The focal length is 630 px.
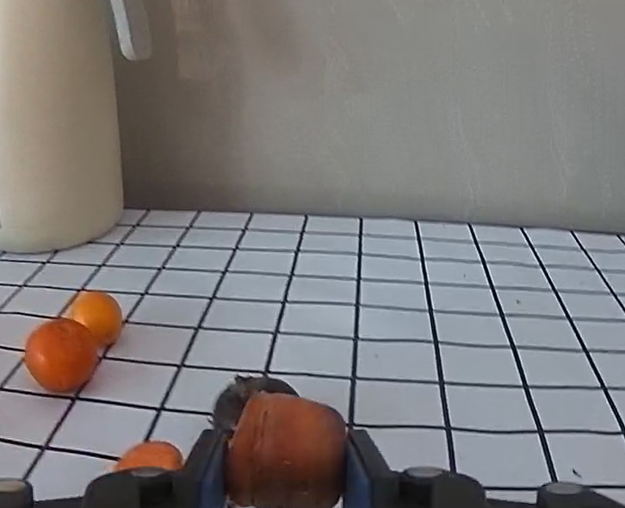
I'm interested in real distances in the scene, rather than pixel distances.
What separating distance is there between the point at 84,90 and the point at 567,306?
0.387 metres

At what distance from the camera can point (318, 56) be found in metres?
0.546

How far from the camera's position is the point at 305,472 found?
0.131 m

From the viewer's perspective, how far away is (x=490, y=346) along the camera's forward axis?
0.372 m

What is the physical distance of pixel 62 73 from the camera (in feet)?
1.452

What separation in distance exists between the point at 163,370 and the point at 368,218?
0.272 meters

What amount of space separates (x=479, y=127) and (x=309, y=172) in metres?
0.159

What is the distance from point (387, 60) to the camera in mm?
542

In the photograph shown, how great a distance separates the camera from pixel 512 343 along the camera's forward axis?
14.86 inches

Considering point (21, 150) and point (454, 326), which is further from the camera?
point (21, 150)

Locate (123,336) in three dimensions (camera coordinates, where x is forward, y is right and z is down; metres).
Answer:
(0.375, -0.114, 0.049)

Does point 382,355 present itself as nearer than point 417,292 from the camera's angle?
Yes

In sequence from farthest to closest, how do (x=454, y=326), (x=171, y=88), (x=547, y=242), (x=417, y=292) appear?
(x=171, y=88) → (x=547, y=242) → (x=417, y=292) → (x=454, y=326)

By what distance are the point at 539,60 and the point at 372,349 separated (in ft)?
1.059

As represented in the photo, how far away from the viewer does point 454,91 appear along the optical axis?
0.545 meters

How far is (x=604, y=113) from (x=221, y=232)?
361 millimetres

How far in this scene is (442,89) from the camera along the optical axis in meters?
0.545

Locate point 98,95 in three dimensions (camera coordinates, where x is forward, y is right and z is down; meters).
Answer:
(0.473, -0.165, -0.126)

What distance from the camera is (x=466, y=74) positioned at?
539 mm

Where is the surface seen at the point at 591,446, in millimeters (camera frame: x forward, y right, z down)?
(287, 139, 93)

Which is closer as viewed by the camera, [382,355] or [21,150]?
[382,355]

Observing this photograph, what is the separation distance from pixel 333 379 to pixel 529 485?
121 millimetres

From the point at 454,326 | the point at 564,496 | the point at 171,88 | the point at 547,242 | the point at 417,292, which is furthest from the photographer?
the point at 171,88
